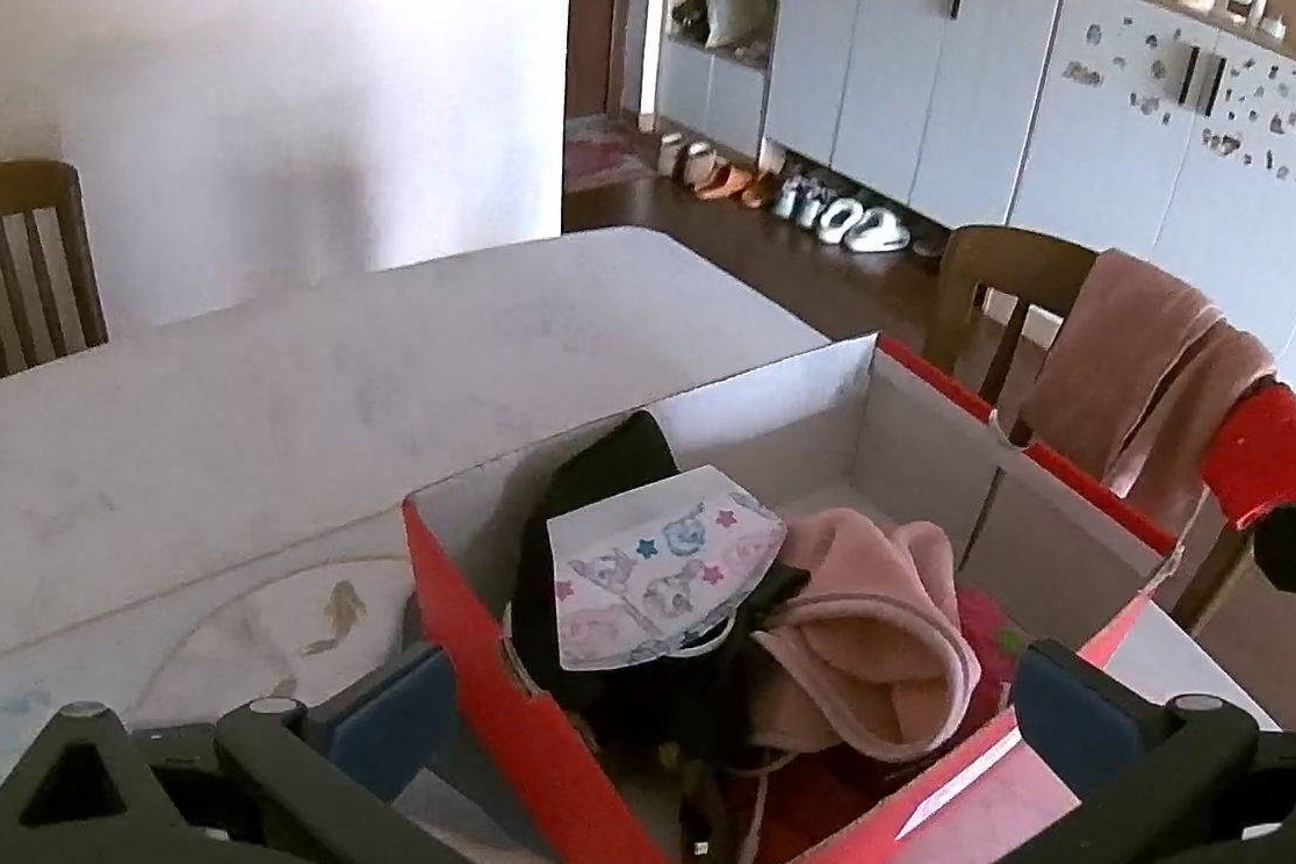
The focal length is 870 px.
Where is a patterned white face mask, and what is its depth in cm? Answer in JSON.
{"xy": [663, 575], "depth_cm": 35.5}
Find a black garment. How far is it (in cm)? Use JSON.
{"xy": [606, 468], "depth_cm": 38.1}
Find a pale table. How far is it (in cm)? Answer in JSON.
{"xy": [164, 424], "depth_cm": 50.8}
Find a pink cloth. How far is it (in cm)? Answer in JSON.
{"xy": [873, 610], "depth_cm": 28.2}
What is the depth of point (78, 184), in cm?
89.2
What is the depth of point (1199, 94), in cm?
164.3
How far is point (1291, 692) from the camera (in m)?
1.34
